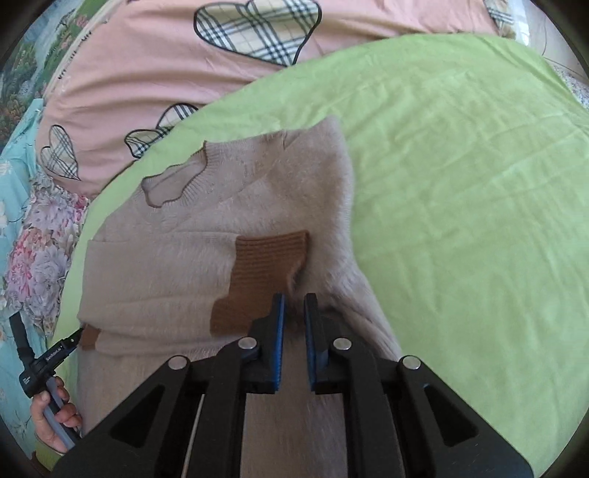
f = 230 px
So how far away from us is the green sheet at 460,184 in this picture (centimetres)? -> 13.2 centimetres
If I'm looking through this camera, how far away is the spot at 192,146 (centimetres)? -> 32.4 centimetres
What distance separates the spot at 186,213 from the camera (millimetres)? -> 246 millimetres
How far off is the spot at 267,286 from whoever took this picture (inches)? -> 5.6 inches
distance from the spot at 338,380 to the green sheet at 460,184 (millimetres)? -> 158 millimetres
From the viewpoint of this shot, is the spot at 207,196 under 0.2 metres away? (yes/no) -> no
